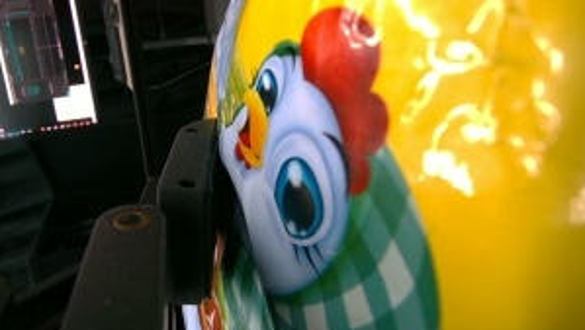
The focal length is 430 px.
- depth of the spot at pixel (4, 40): 59.4 inches
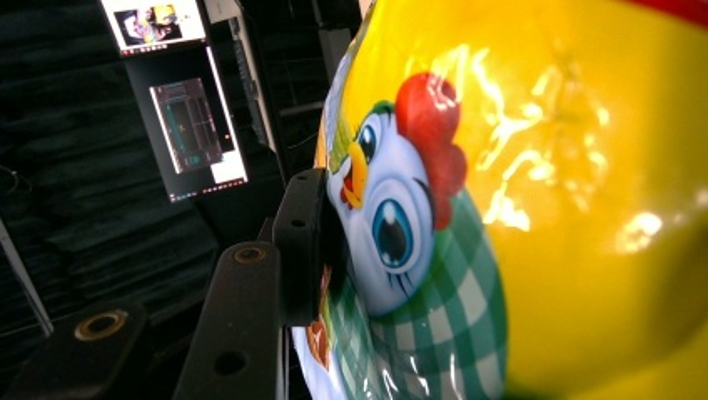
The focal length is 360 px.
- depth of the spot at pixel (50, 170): 81.2 inches
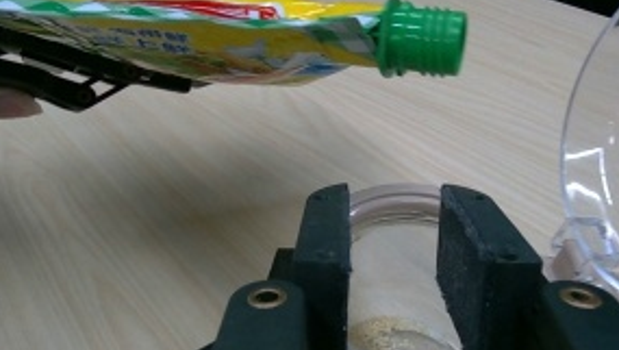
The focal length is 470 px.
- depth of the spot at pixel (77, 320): 9.7 inches
